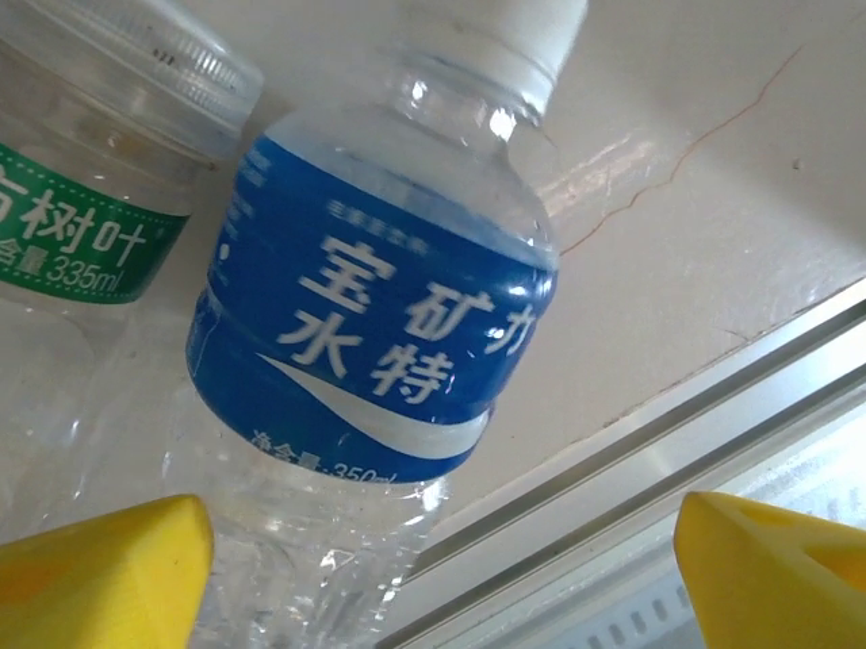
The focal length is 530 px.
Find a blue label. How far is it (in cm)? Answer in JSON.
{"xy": [359, 337], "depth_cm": 7.8}
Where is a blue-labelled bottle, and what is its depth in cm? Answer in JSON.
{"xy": [374, 300], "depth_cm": 7.7}
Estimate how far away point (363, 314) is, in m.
0.08
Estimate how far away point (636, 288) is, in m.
0.16
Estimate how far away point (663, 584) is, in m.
0.23
